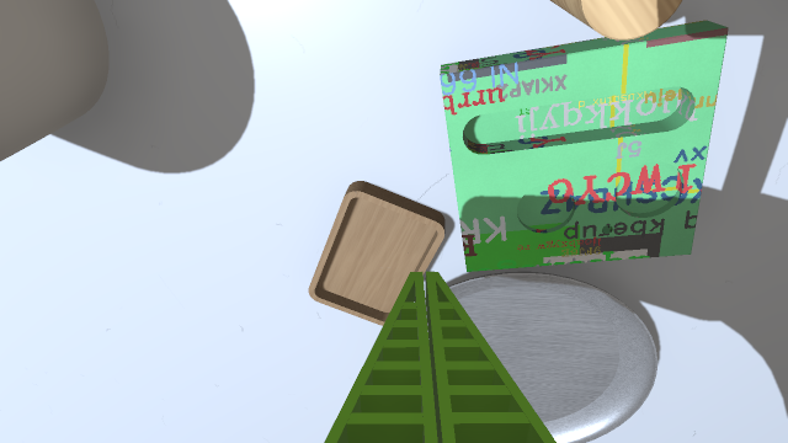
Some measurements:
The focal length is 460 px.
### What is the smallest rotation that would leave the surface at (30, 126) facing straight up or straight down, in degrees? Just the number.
88

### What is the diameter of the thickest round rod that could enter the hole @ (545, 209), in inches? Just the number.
1.0

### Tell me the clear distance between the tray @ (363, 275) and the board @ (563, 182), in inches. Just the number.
0.3

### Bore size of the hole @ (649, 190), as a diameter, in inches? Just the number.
1.1

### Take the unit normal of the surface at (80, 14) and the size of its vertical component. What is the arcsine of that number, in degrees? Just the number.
3

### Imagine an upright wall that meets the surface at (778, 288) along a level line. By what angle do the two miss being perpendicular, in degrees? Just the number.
0

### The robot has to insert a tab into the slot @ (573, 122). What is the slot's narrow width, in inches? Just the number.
0.7

